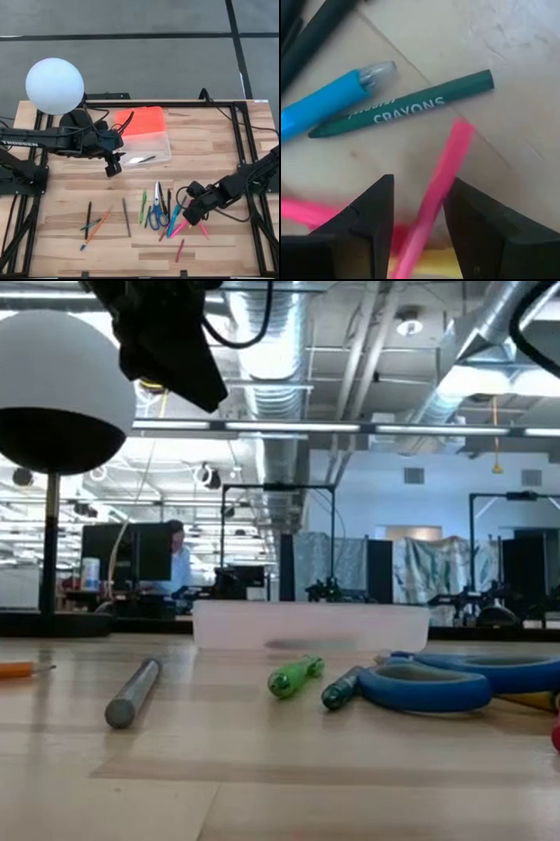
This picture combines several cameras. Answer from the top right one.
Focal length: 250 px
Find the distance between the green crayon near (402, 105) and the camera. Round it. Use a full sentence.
Relative to the camera, the green crayon near (402, 105) sits at a depth of 0.11 metres.

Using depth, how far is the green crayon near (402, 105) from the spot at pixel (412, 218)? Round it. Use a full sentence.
The distance of the green crayon near (402, 105) from the spot at pixel (412, 218) is about 0.05 metres.

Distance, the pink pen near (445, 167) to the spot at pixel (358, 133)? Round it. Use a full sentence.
From the pink pen near (445, 167) to the spot at pixel (358, 133) it is 0.05 metres.

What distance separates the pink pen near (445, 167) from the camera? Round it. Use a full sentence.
The distance from the camera to the pink pen near (445, 167) is 0.10 metres.

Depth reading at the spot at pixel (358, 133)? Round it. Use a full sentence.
The spot at pixel (358, 133) lies at roughly 0.12 metres from the camera.

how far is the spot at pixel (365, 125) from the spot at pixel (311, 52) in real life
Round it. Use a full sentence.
The Euclidean distance from the spot at pixel (311, 52) to the spot at pixel (365, 125) measures 0.04 metres.

